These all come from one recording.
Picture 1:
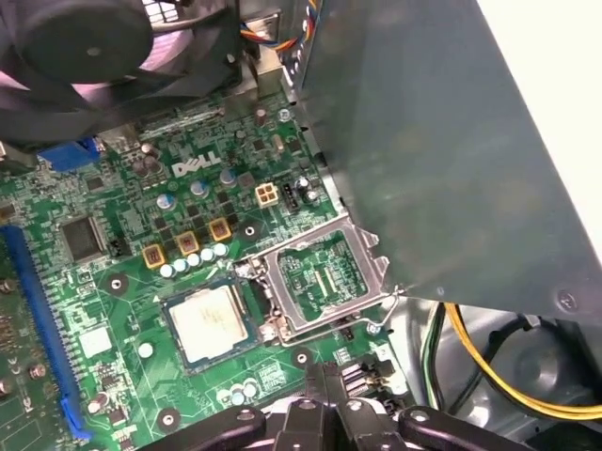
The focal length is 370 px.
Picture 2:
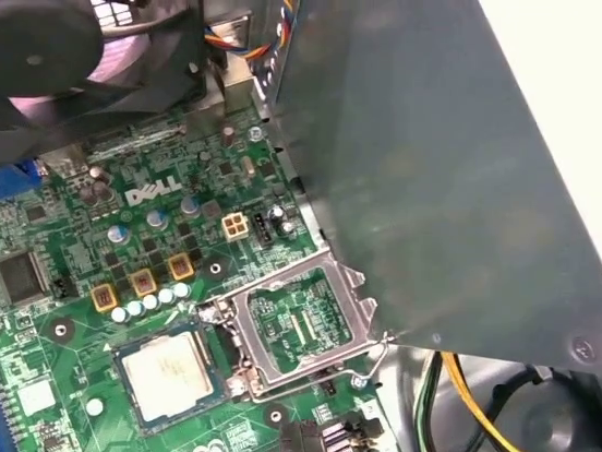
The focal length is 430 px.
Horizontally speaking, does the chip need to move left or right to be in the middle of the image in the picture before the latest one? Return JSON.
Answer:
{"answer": "right"}
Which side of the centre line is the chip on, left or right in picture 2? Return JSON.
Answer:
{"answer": "left"}
